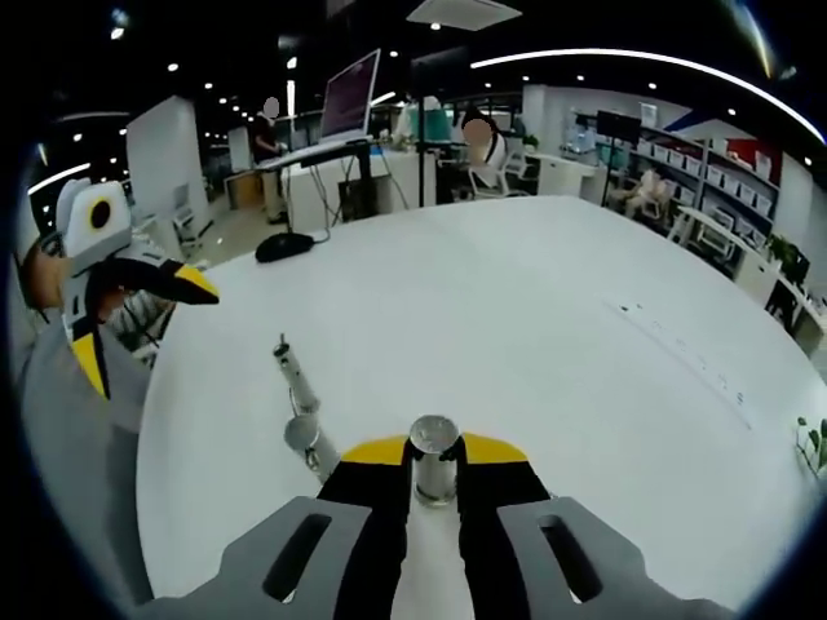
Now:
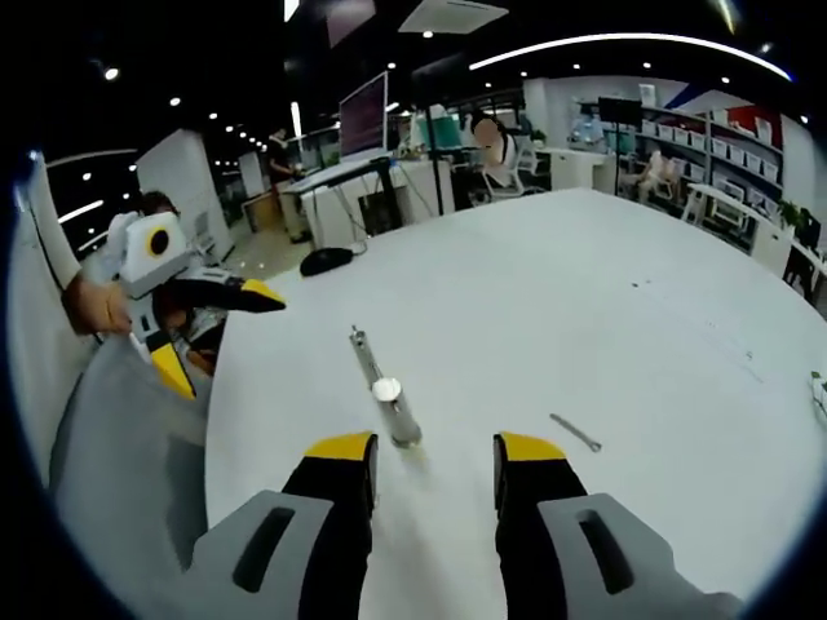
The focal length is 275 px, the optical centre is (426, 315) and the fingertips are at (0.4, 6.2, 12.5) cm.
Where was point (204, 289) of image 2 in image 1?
[140, 272]
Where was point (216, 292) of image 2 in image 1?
[151, 276]
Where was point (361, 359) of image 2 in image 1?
[286, 374]
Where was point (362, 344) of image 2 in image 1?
[286, 360]
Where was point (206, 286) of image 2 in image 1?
[142, 268]
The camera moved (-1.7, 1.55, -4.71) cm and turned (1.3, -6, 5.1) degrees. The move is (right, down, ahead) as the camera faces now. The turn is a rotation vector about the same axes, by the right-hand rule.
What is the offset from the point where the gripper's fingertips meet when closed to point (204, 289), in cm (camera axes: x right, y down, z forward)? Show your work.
Same point in image 1: (140, 272)
Lens distortion: too large to triangulate
Estimated depth ≈ 20.0 cm
Right of the camera ≈ -21.5 cm
Down from the camera ≈ -2.5 cm
Offset = (right, down, depth) − fingertips = (-21.5, -2.5, 20.0) − (0.4, 6.2, 12.5) = (-21.9, -8.7, 7.5) cm
Is that point where the fingertips would close? no
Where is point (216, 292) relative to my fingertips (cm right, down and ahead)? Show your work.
Same point in image 1: (151, 276)
Lens distortion: too large to triangulate
Estimated depth ≈ 20.4 cm
Right of the camera ≈ -20.0 cm
Down from the camera ≈ -2.2 cm
Offset = (right, down, depth) − fingertips = (-20.0, -2.2, 20.4) − (0.4, 6.2, 12.5) = (-20.4, -8.4, 7.9) cm
Is that point where the fingertips would close? no
